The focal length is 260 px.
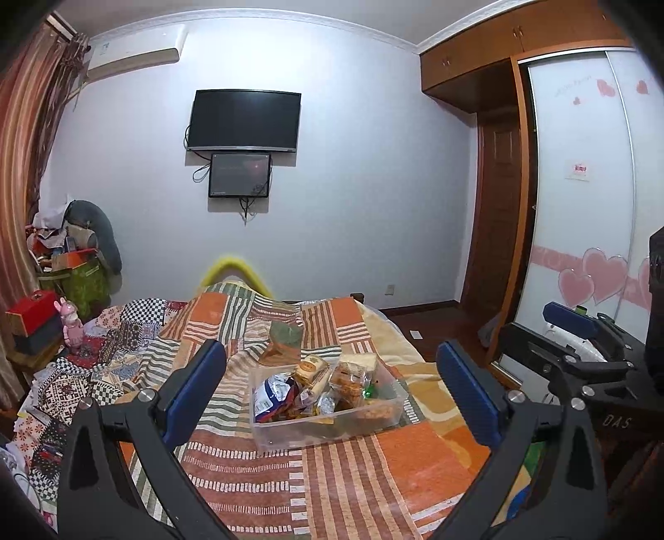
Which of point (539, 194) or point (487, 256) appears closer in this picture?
point (539, 194)

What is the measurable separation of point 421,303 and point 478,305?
57.1cm

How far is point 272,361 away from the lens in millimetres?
649

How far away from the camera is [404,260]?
6.932ft

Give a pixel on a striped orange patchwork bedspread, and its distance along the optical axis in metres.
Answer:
[373, 478], 0.267 metres

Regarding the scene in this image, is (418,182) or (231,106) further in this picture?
(418,182)

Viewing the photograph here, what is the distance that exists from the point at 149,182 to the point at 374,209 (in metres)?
1.644

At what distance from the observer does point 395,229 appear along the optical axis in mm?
2001

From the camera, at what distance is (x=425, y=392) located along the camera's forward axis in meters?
0.454

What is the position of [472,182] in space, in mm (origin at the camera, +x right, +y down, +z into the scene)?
(1358, -838, 2123)

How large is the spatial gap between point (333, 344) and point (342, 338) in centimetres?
4.0

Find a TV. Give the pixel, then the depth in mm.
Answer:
(244, 119), 1362 mm

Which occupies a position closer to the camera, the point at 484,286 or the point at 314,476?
the point at 314,476

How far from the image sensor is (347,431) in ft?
1.149

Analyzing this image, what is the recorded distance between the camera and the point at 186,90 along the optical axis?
1.207m

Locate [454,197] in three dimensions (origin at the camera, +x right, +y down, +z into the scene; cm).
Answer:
(113.4, -66.3, 212.9)

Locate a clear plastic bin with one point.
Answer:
[290,433]

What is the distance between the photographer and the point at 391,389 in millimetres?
413

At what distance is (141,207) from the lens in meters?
1.321

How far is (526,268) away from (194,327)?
1.600 m
